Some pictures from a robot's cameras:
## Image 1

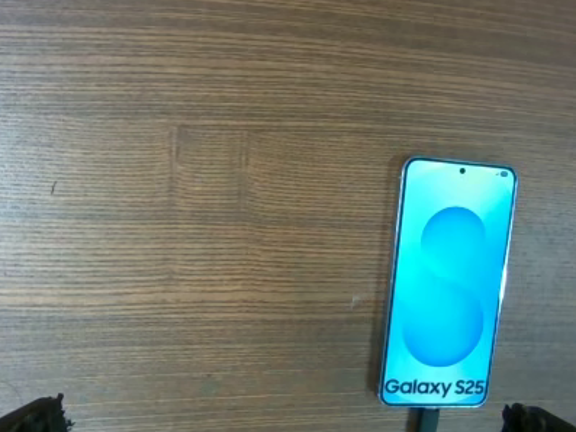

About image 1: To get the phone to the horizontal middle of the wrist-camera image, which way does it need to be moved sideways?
Left
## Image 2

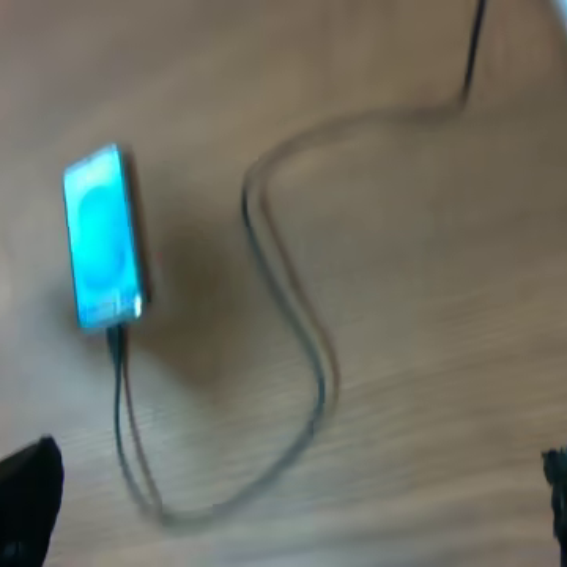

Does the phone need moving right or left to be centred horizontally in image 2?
Right
